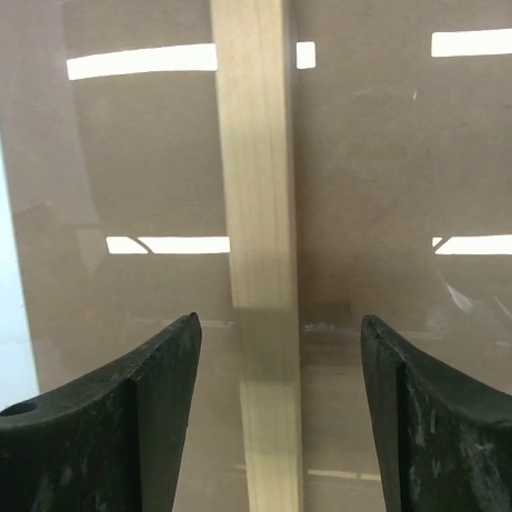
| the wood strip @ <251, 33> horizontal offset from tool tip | left 0.3 inches |
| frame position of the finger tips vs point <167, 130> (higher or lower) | lower |
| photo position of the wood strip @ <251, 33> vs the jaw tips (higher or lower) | higher |
